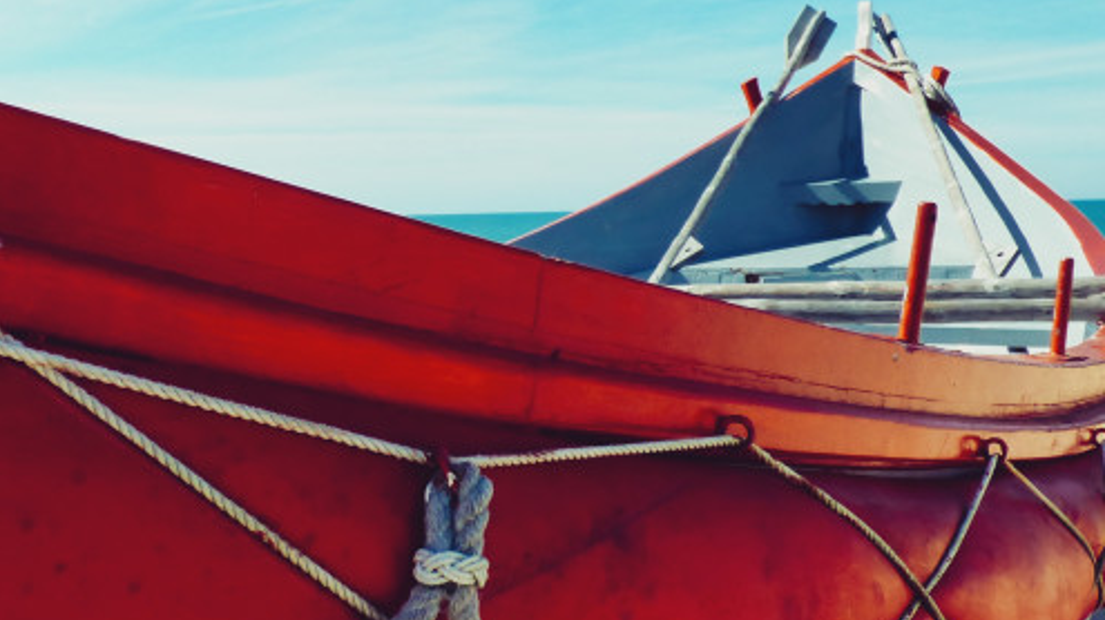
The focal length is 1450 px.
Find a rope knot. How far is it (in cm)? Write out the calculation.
Location: (456, 529)
Edges: (447, 583), (465, 460)
Size in the image = sqrt((465 - 447)^2 + (583 - 460)^2) = 124 px
Actual size: about 14.4 cm
Distance = focal length * actual size / size in the image = 1450 * 14.4 / 124 = 168.4 cm
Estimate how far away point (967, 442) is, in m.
2.402
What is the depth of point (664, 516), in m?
1.879
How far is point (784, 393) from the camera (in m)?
2.108
